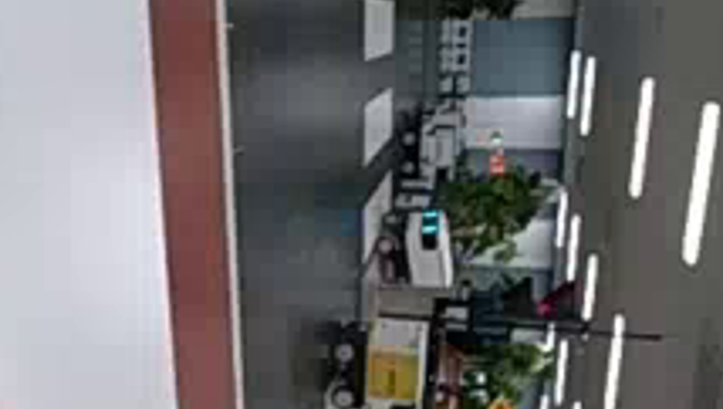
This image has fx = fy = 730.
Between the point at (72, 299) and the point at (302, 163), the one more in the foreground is the point at (72, 299).
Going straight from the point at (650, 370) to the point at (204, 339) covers 18.7 feet.
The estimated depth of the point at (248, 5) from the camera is 11.1 feet.
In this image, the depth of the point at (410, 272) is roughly 24.6 feet.
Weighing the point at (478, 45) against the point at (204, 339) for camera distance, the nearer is the point at (204, 339).
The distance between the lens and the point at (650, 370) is 24.3 feet.
